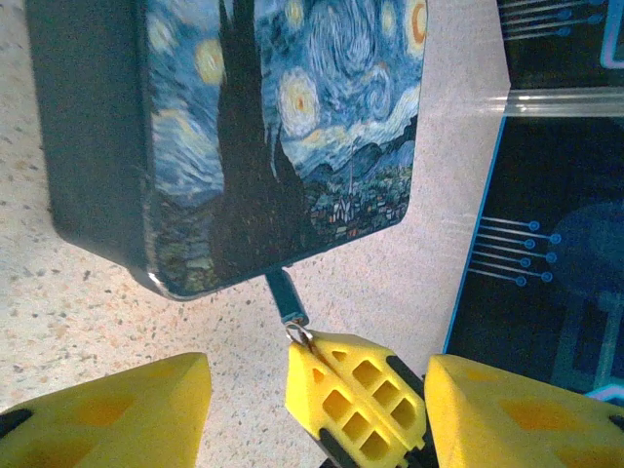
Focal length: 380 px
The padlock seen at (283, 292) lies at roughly 0.166m from the camera.
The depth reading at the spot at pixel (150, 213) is 0.099m.
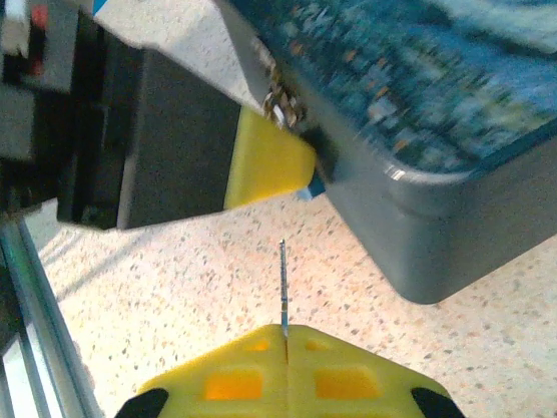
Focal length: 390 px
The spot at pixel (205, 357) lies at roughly 0.076m from the camera.
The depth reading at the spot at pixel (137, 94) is 0.118m.
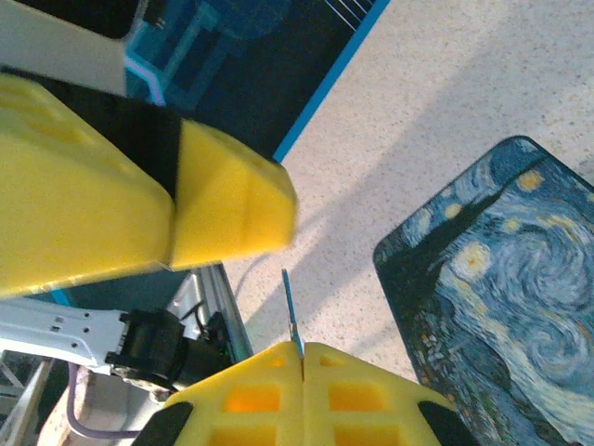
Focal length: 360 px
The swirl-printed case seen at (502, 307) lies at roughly 0.185m from the camera.
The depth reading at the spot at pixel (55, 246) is 0.066m.
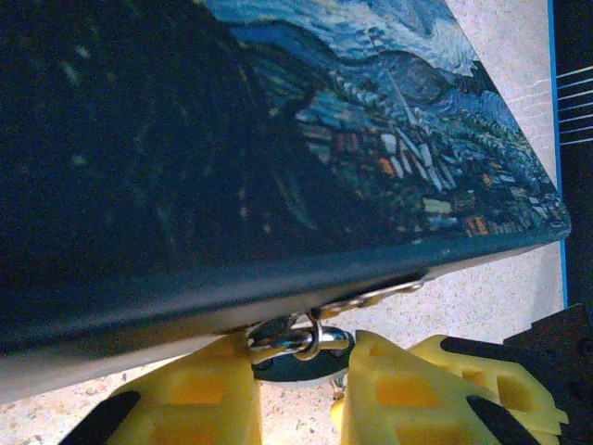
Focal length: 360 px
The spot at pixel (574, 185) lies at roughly 0.568m from the camera.
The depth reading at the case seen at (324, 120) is 0.062m.
